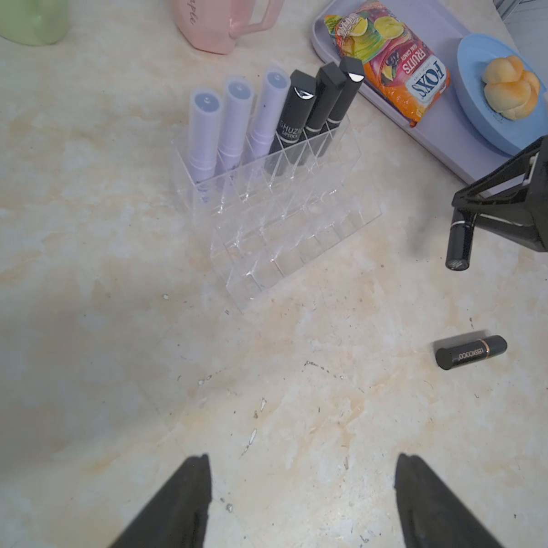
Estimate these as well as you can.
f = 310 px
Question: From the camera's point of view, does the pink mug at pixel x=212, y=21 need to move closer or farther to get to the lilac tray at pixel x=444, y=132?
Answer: Farther

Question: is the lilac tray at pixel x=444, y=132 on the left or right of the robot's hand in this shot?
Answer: Right

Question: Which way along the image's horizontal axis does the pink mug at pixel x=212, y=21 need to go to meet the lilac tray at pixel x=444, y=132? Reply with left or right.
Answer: Right

